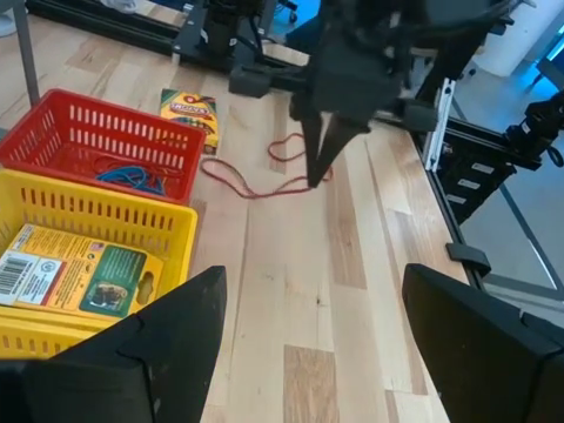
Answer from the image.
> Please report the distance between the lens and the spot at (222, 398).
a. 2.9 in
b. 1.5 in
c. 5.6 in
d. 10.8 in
d
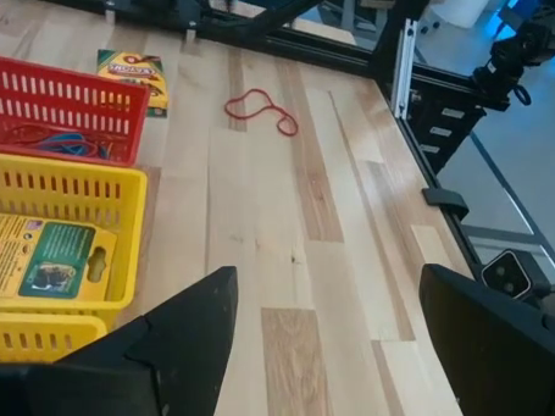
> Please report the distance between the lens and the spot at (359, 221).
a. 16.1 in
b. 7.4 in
a
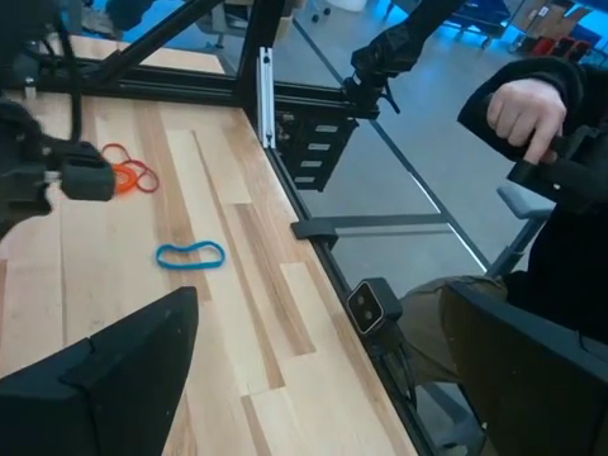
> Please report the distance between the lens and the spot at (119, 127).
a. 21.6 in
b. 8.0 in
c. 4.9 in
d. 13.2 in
a
